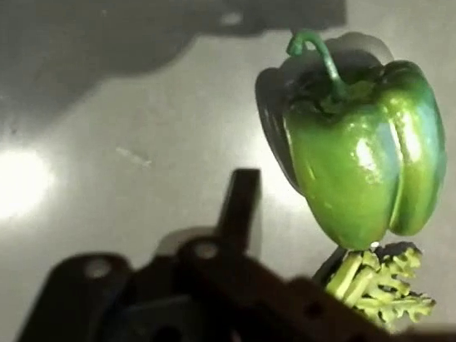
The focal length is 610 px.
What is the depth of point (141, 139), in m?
0.326
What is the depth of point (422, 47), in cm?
34.9
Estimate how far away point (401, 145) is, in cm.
27.8
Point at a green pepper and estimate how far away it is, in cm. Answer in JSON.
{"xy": [361, 118], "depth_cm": 26.9}
